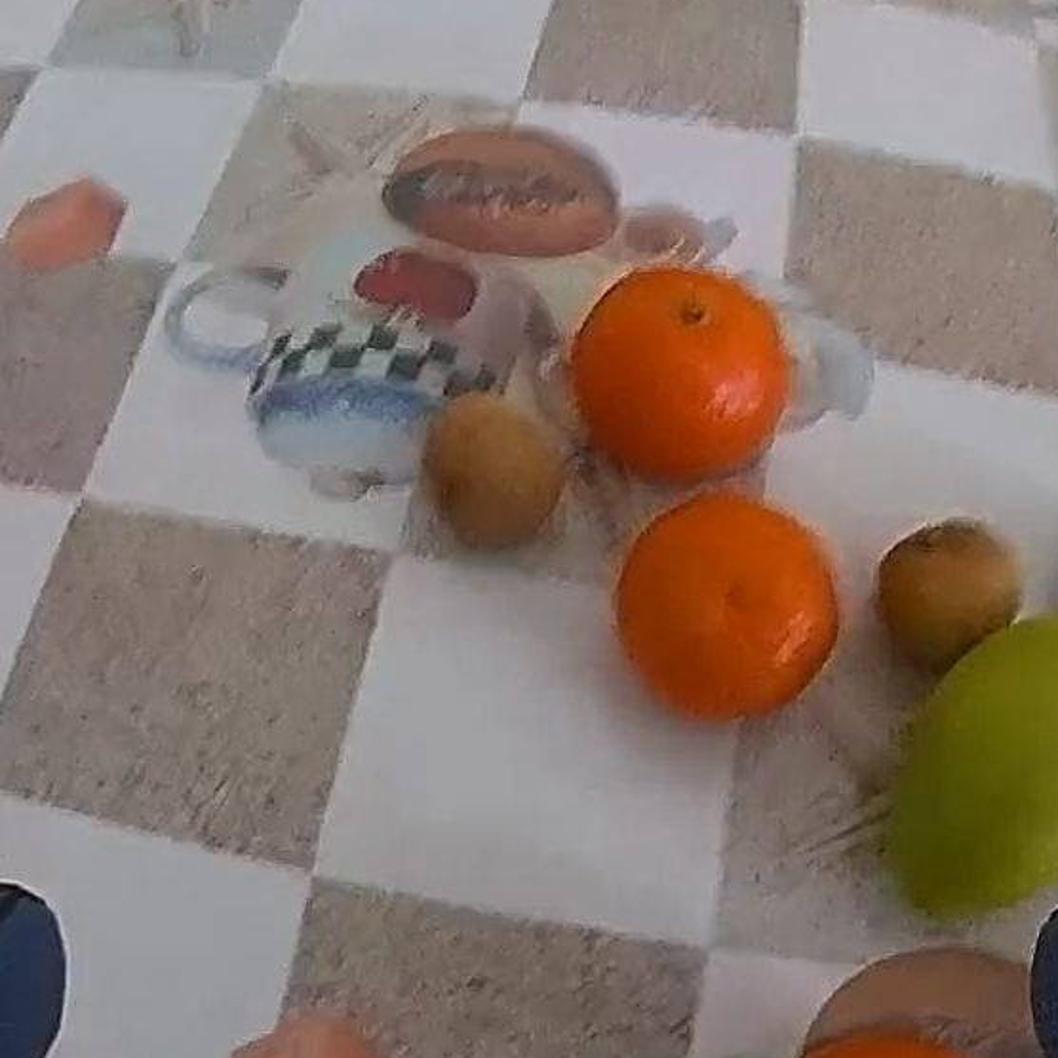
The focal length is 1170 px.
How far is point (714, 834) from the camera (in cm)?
19.0
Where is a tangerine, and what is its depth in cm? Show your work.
Location: (724, 596)
Opposite edges: (646, 527), (805, 685)
Size in the image = sqrt((805 - 646)**2 + (685 - 527)**2) = 224 px
Actual size ~ 3.6 cm
Depth = focal length * actual size / size in the image = 1170 * 3.6 / 224 = 18.8 cm
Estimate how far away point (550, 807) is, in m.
0.19
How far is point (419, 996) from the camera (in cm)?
17.8
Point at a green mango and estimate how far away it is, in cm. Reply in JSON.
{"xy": [1030, 743], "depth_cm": 16.4}
